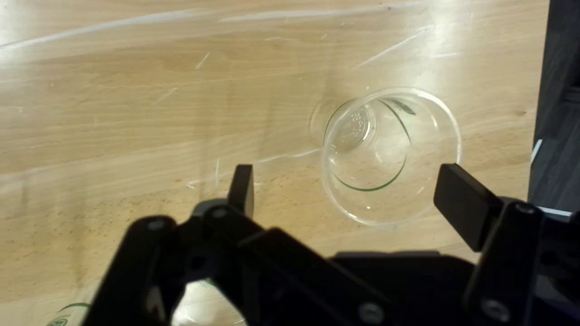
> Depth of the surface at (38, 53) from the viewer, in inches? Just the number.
10.2
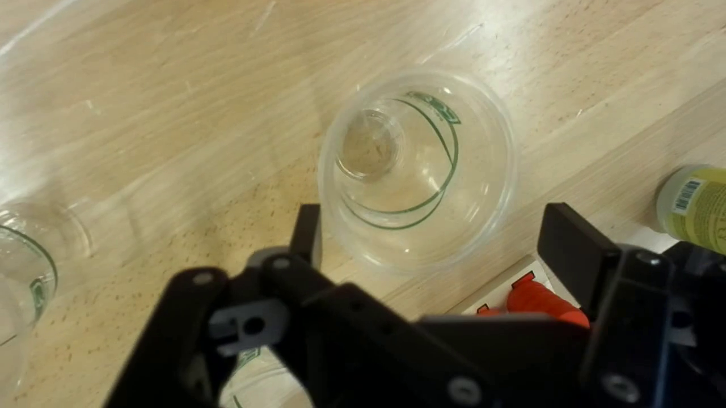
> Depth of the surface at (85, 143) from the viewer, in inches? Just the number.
9.7
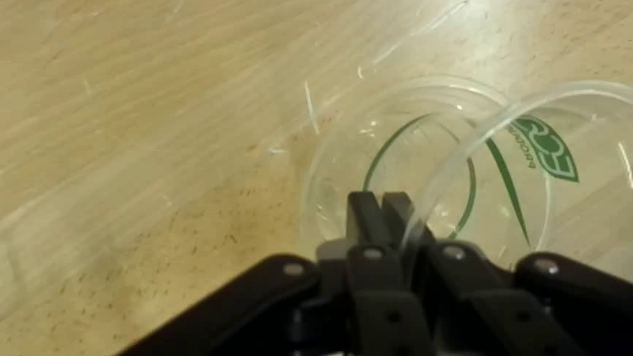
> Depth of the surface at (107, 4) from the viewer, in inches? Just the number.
9.7
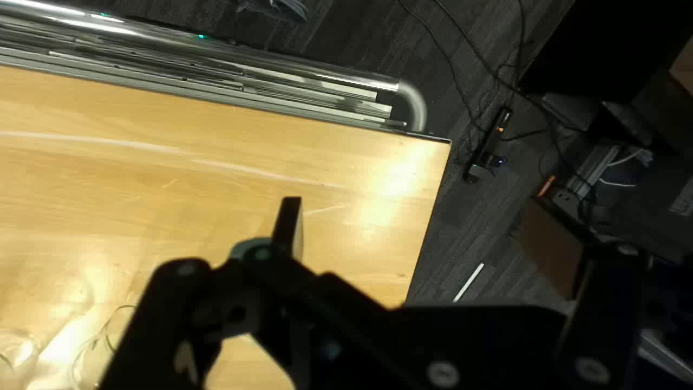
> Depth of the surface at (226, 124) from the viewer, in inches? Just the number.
16.0
